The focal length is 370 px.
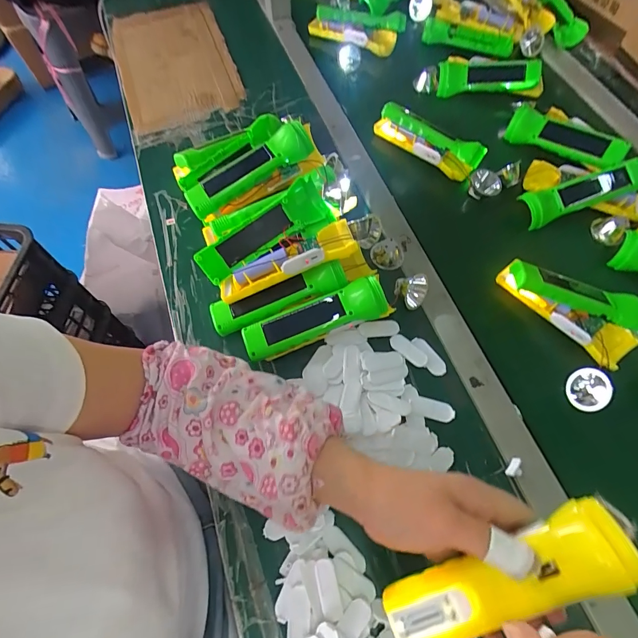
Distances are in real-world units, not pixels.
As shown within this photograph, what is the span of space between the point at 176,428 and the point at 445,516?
219 mm

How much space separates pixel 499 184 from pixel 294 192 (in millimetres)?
304

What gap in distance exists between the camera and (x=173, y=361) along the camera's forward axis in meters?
0.332

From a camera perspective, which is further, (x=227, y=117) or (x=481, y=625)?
(x=227, y=117)

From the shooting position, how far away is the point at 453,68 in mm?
593

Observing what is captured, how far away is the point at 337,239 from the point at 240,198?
0.427 ft

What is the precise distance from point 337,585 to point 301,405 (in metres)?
0.173

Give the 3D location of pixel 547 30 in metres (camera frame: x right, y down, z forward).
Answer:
(0.417, -0.526, 0.672)

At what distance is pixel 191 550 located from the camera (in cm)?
38.6

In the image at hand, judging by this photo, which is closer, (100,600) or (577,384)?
(100,600)

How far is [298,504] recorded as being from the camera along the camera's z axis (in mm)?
274

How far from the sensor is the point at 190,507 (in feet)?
1.393

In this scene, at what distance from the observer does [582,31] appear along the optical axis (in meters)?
0.652

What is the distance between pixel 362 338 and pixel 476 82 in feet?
1.814

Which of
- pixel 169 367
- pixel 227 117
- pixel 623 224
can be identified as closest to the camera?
pixel 169 367

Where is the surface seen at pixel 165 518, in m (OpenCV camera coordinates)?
(-0.145, 0.188, 0.349)

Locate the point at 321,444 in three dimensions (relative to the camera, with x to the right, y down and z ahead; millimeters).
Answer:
(2, 99, 290)

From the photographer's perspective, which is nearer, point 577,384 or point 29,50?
point 577,384

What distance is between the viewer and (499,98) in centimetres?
62.1

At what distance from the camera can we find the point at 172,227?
51.4cm

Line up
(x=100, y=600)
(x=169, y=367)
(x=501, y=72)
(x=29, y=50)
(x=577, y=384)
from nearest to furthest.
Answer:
(x=100, y=600) → (x=169, y=367) → (x=577, y=384) → (x=501, y=72) → (x=29, y=50)

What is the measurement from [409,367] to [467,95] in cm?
50.5

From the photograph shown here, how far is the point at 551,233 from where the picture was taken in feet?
1.785
